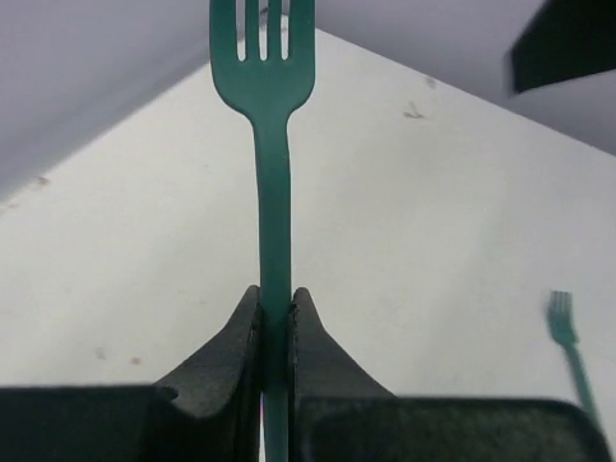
> How far away from the viewer does pixel x=163, y=40 sit?
607 mm.
> I'd like to know the distance between pixel x=45, y=101 and pixel x=222, y=280.
264 mm.
> Do you think pixel x=109, y=175 or pixel x=37, y=259 is closer to the camera?
Pixel x=37, y=259.
> Camera distance of pixel x=45, y=101?
496 mm.
> Verify: pixel x=319, y=118 has smaller depth from the camera than pixel x=518, y=379. Return a boolean.
False
